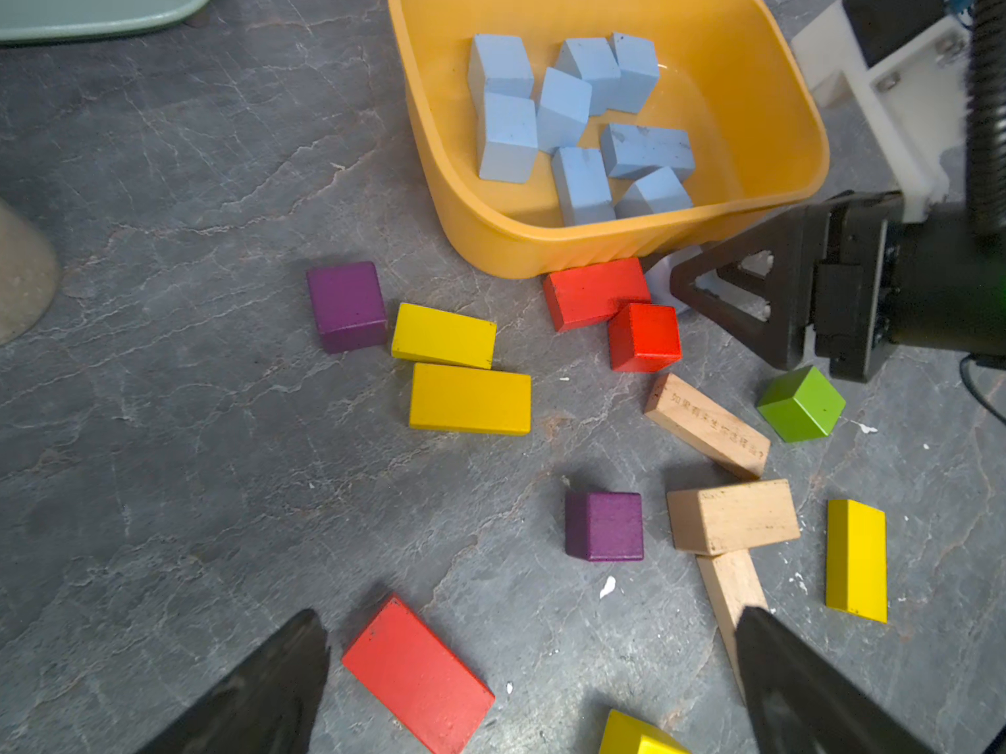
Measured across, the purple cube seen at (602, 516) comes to 37 mm.
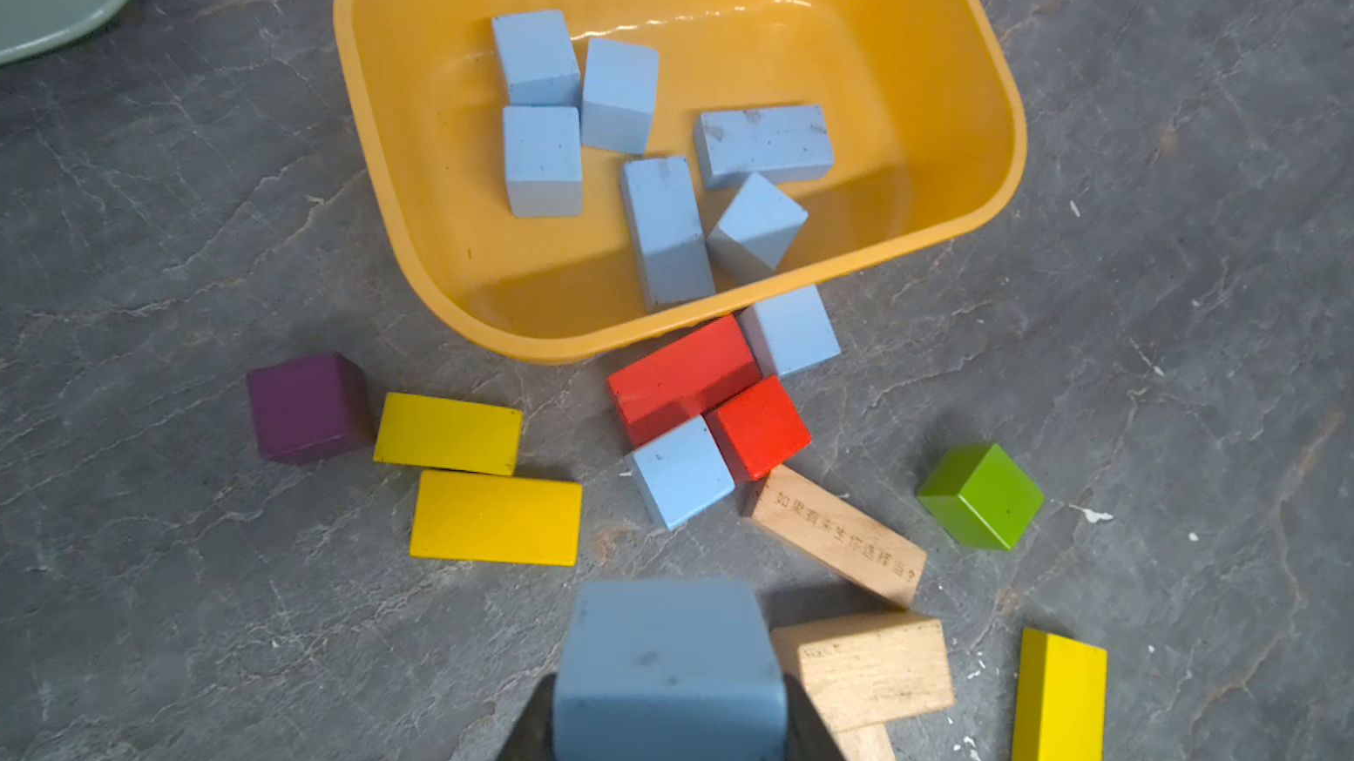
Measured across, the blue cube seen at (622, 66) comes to 29 mm.
